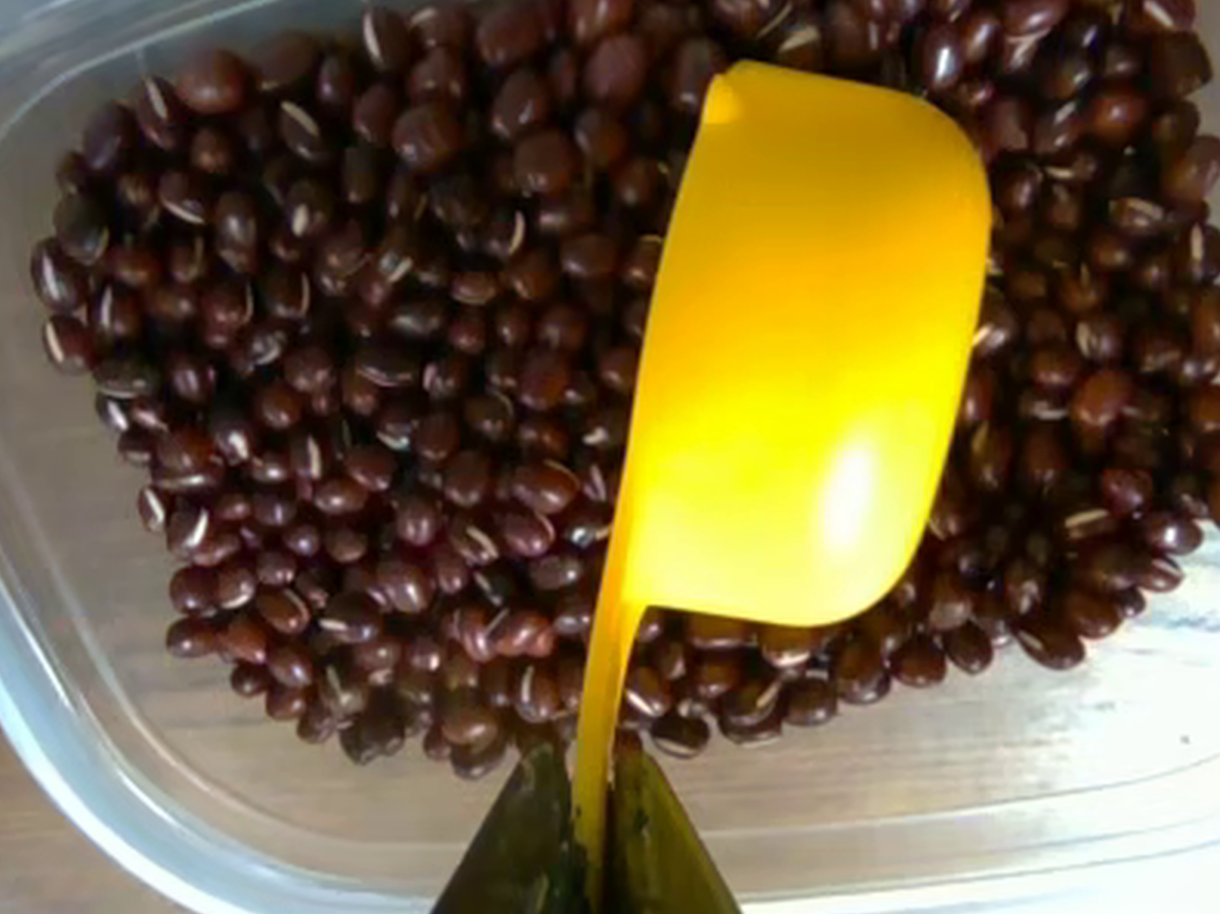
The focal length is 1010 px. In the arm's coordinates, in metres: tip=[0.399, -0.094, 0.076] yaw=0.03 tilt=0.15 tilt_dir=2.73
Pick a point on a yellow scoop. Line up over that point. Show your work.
Yellow scoop: at (832, 220)
Spot straight below the gripper: (637, 610)
Error right in the image ≈ 0.020 m
Error up in the image ≈ 0.051 m
Image right, in the arm's axes = (cos(yaw), sin(yaw)) = (cos(0.03), sin(0.03)) = (1.000, 0.030)
Image up, in the arm's axes = (-sin(yaw), cos(yaw)) = (-0.030, 1.000)
Move = error right × image right + error up × image up = 0.020 × (1.000, 0.030) + 0.051 × (-0.030, 1.000) = (0.018, 0.052) m
New position = tip + move = (0.399, -0.094) + (0.018, 0.052) = (0.417, -0.042) m
Length of the move = √(0.018² + 0.052²) = 0.055 m
Lined up to begin with (within 0.02 m)? 0.055 ≥ 0.02, so no
